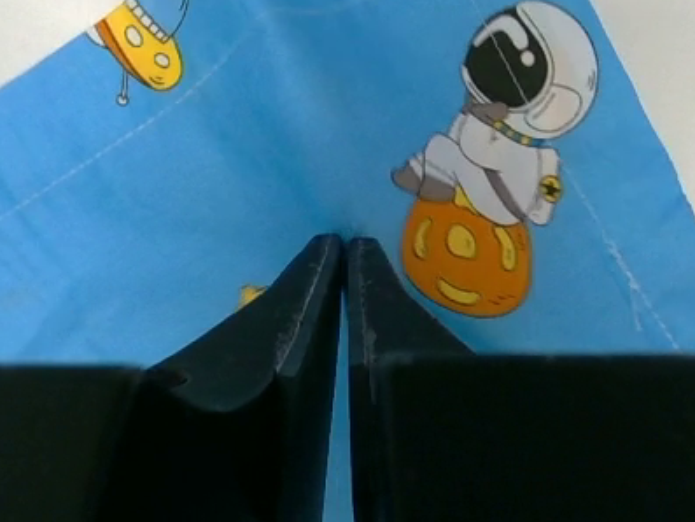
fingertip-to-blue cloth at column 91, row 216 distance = 7.0 cm
